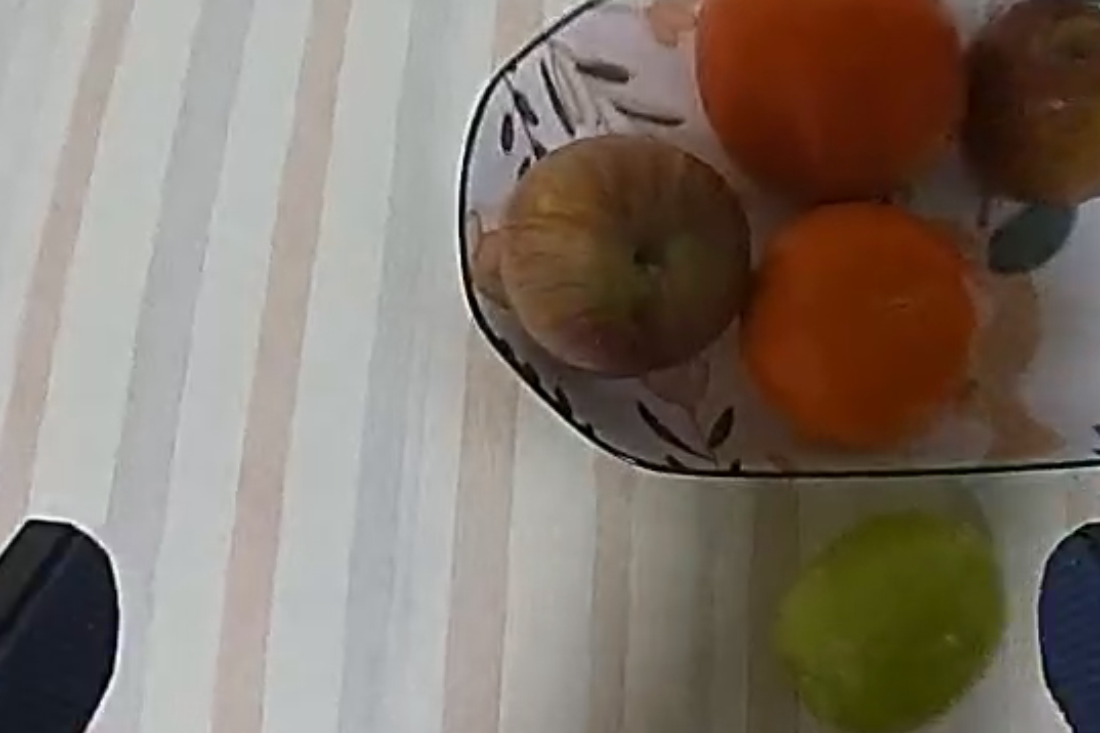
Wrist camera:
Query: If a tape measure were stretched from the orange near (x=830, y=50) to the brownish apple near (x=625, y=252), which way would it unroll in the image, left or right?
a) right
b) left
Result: b
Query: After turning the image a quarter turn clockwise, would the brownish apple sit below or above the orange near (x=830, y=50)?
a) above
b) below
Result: a
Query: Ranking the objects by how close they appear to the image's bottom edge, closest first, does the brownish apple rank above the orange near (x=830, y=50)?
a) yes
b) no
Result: a
